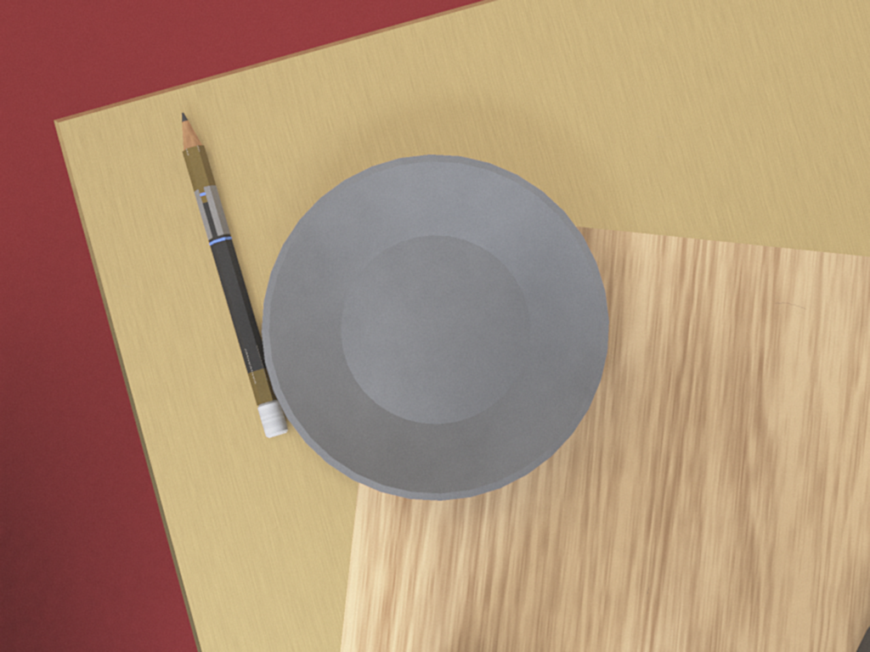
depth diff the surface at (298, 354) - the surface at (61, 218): -0.85 m
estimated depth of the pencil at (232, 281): 0.81 m
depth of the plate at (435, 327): 0.81 m
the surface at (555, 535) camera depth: 0.81 m
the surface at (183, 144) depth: 0.81 m
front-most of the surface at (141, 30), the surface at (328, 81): the surface at (328, 81)
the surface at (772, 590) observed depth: 0.81 m
